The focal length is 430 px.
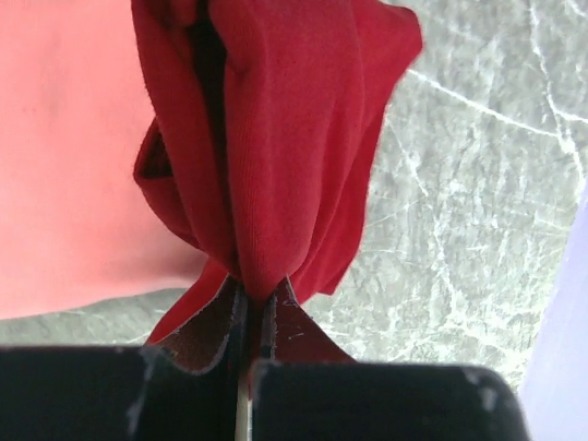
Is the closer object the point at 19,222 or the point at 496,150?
the point at 19,222

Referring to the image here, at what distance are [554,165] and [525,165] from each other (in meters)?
0.042

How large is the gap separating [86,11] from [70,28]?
0.039 feet

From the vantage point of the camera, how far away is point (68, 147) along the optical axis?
0.753ft

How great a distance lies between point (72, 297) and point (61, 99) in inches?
4.73

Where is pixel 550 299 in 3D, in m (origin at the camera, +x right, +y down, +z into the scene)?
(0.315, 0.097, 0.528)

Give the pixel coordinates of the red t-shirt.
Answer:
(283, 124)

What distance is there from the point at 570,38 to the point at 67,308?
447 mm

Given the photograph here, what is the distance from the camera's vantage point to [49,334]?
29.3cm

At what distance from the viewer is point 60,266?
24.9 centimetres

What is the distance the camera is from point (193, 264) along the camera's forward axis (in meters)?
0.284

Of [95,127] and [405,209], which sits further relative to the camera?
[405,209]

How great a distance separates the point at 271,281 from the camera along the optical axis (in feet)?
0.396

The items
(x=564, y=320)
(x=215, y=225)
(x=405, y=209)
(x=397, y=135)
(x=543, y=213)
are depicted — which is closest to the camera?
(x=215, y=225)

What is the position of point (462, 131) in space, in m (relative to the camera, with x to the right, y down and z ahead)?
(0.142, -0.075, 0.365)

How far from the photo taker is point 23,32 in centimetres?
20.2

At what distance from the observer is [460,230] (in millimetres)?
414

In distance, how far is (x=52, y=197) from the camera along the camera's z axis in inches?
9.24
